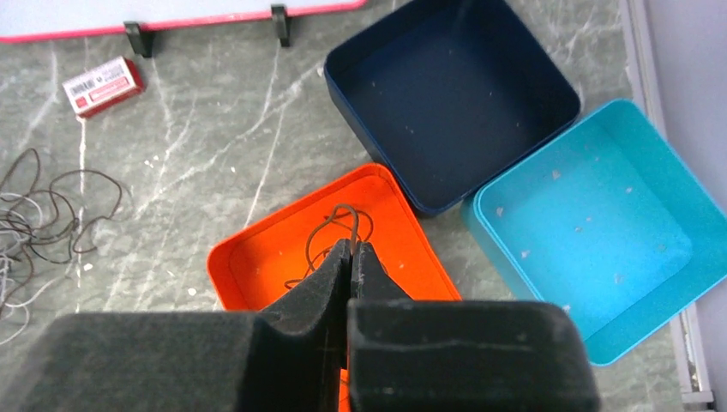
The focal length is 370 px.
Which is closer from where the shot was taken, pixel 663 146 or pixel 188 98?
pixel 663 146

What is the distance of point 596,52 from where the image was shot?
1.337ft

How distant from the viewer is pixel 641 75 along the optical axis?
1.343ft

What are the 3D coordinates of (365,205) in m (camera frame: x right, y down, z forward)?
(-0.005, 0.001, 0.384)

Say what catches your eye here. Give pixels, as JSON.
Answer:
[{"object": "brown cable", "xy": [339, 214]}]

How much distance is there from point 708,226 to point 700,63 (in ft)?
0.571

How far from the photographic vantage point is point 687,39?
15.64 inches

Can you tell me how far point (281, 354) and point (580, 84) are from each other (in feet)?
1.501

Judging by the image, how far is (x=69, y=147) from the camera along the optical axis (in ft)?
1.295

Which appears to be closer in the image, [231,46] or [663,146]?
[663,146]

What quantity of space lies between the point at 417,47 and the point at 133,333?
42.1cm

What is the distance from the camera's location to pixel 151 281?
377 millimetres

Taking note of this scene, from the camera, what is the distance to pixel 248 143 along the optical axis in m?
0.395

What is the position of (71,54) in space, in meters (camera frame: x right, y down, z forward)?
(-0.331, -0.166, 0.408)

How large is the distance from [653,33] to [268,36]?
1.482ft

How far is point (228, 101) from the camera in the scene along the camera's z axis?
401mm

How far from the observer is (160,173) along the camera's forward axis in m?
0.391
